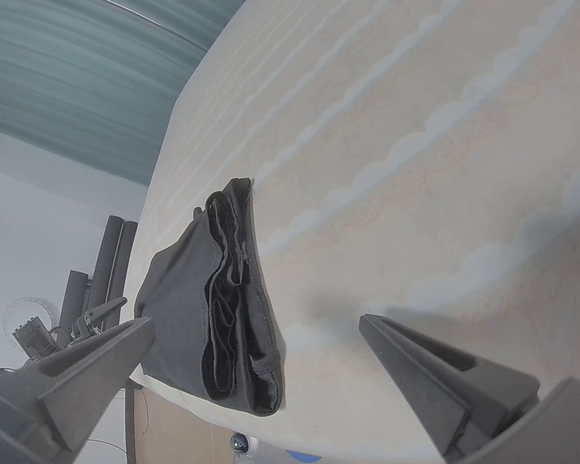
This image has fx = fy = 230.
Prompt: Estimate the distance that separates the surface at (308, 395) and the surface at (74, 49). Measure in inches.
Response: 84.4

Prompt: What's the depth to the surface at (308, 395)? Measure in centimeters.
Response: 12.5

